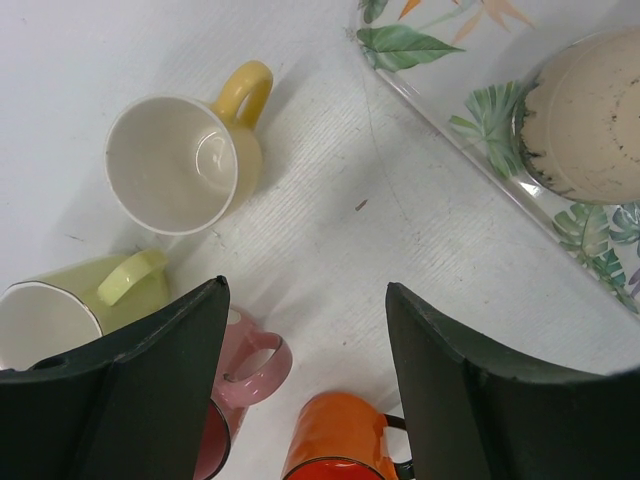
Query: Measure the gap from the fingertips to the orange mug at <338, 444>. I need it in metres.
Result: around 0.193 metres
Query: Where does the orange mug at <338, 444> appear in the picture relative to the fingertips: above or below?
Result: below
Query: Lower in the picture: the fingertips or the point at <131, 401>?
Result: the point at <131, 401>
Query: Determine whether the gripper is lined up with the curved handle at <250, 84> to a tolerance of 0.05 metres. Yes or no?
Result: yes
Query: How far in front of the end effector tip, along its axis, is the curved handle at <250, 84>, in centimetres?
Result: around 12.5 centimetres
